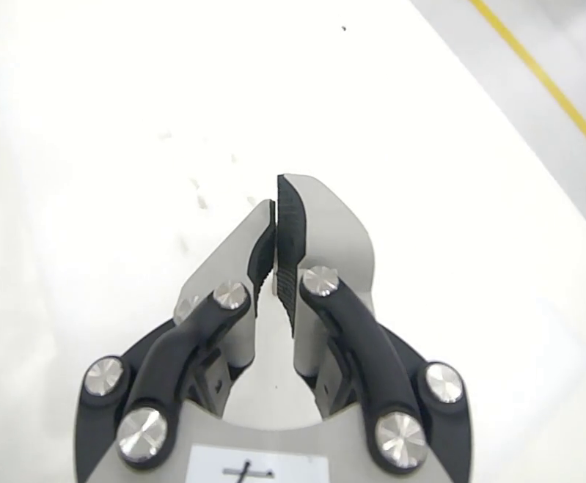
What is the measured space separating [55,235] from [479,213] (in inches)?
10.57

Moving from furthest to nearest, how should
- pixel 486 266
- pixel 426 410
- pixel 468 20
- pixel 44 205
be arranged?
pixel 468 20, pixel 486 266, pixel 44 205, pixel 426 410

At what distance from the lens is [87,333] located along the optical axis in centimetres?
16.6

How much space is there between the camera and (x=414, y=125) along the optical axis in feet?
0.849

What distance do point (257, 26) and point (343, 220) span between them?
0.204 metres

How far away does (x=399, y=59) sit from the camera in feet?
0.888

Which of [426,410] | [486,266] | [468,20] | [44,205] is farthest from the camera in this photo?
[468,20]

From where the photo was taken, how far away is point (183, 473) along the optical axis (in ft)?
0.196

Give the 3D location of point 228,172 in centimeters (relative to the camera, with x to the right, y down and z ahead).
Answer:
(-3.8, -4.2, 20.5)

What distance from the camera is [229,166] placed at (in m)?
0.206

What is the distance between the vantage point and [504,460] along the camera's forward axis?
22.1 centimetres

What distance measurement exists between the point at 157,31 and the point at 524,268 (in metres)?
0.299

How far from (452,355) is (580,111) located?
1.919 metres

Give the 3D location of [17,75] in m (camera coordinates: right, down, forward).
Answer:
(-0.162, -0.097, 0.176)

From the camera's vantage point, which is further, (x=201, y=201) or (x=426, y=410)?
(x=201, y=201)

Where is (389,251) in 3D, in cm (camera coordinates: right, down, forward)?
(6.0, 0.5, 22.7)

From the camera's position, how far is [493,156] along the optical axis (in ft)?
0.910

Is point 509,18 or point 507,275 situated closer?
point 507,275

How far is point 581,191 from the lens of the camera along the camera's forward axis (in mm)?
1434

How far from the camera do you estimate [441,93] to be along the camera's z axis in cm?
27.6

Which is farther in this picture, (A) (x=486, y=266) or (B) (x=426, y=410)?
(A) (x=486, y=266)

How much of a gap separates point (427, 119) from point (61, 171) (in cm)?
25.1

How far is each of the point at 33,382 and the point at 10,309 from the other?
0.036 metres
